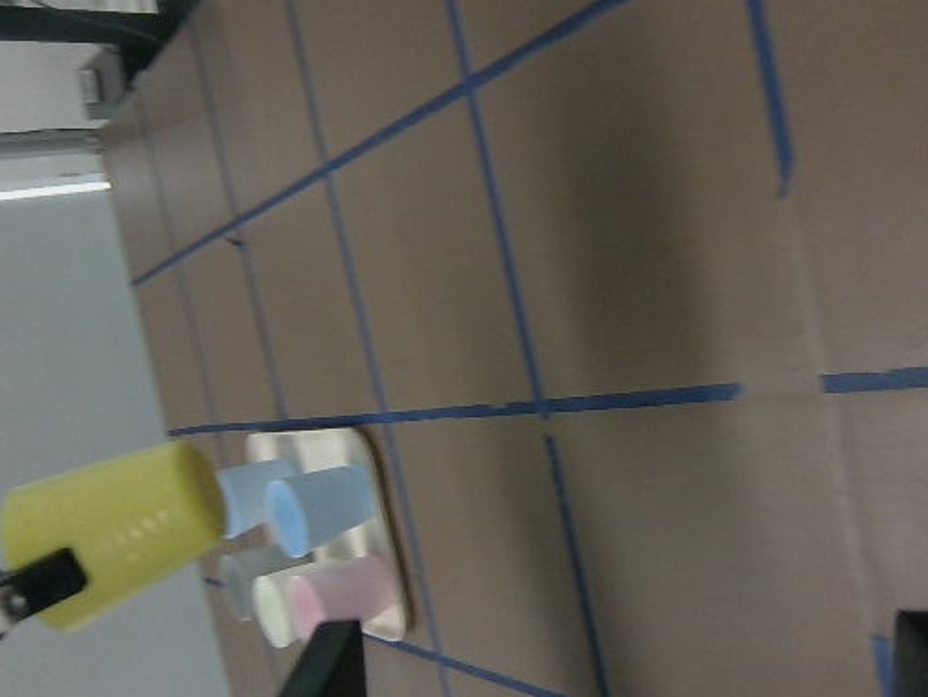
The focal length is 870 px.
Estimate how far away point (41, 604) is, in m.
0.350
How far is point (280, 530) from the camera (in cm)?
84.4
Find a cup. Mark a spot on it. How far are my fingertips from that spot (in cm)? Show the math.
Where the fingertips would meet: pixel (622, 634), depth ≈ 16.0 cm
Cup: pixel (313, 507), depth ≈ 80.5 cm
Forward = object depth - fingertip depth = 80.5 - 16.0 = 64.5 cm
Right of the fingertips ≈ -23.9 cm
Down from the fingertips ≈ 11.5 cm
Total distance = √(forward² + right² + down²) = √(64.5² + (-23.9)² + 11.5²) = 69.7 cm
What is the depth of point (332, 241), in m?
0.825
